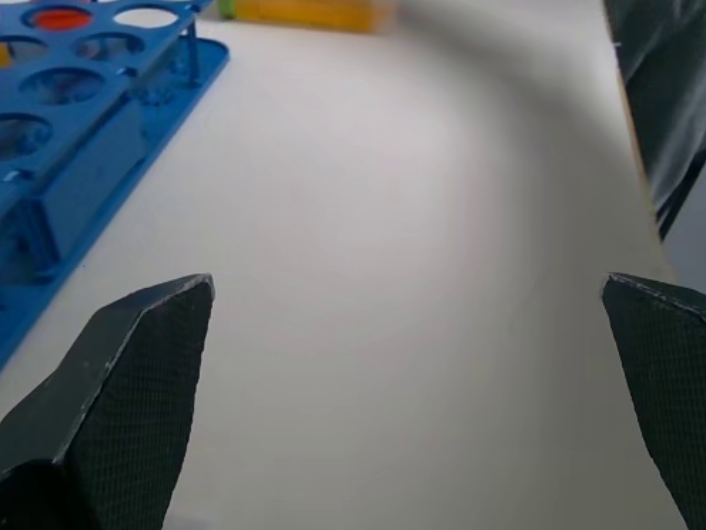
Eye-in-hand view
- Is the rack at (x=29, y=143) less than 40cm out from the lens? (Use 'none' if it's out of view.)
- Yes.
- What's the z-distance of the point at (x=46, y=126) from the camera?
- About 18.7cm.
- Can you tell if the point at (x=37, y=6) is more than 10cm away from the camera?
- Yes.
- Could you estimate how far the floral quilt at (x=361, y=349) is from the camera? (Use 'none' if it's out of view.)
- none
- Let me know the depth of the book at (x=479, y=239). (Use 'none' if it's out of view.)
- none
